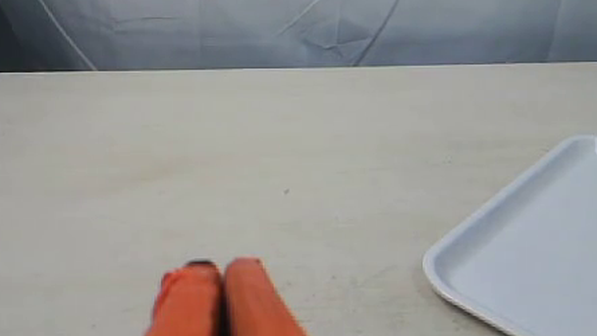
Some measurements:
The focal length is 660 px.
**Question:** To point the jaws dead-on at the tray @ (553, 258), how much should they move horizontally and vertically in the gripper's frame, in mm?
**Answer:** You'd move 222 millimetres right and 158 millimetres down.

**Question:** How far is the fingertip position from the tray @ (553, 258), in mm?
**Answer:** My estimate: 391 millimetres.

